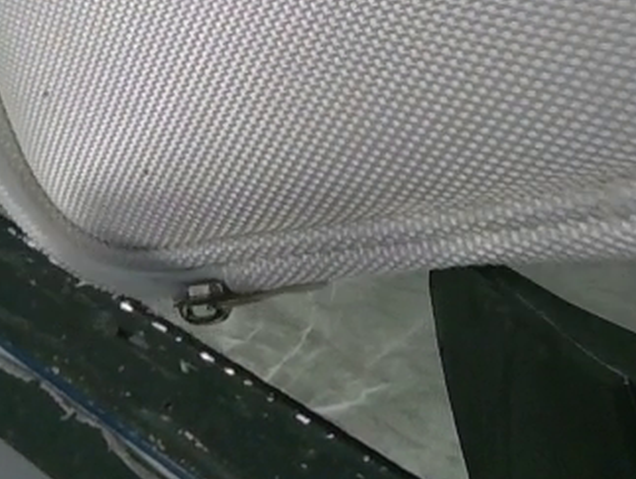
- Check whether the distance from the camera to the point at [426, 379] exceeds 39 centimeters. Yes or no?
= no
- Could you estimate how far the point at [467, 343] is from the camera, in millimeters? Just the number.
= 130
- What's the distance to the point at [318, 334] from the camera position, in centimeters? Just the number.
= 25.9
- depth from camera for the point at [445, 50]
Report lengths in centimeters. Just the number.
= 11.3
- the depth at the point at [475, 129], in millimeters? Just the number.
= 110
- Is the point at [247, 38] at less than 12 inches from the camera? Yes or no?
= yes
